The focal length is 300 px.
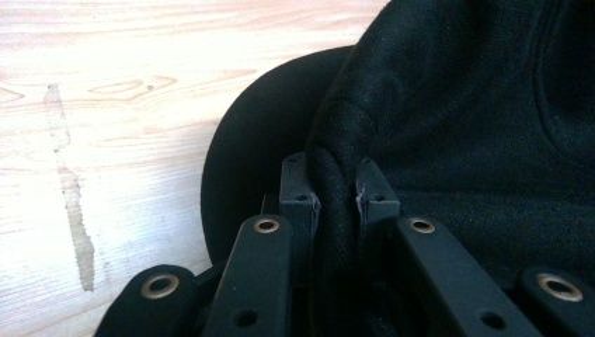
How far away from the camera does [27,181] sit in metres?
0.178

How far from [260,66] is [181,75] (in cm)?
7.2

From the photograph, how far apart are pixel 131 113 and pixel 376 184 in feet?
0.661

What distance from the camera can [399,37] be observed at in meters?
0.104

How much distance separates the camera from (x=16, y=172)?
17.9cm

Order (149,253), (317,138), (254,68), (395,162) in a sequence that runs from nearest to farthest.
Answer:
(317,138)
(395,162)
(149,253)
(254,68)

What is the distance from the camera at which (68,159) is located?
0.191 metres

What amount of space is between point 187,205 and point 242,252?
146 millimetres

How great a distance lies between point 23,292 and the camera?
15.1 centimetres

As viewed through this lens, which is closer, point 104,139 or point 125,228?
point 125,228

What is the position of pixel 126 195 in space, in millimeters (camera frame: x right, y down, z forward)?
(-106, 18, 190)

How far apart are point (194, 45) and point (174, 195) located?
151 millimetres

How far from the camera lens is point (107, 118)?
214mm

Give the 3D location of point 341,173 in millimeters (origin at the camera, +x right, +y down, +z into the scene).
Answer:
(14, 2, 90)

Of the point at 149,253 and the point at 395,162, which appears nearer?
the point at 395,162

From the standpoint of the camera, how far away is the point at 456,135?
0.150 meters

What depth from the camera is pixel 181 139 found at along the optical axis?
0.222 meters

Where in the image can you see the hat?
[455,106]
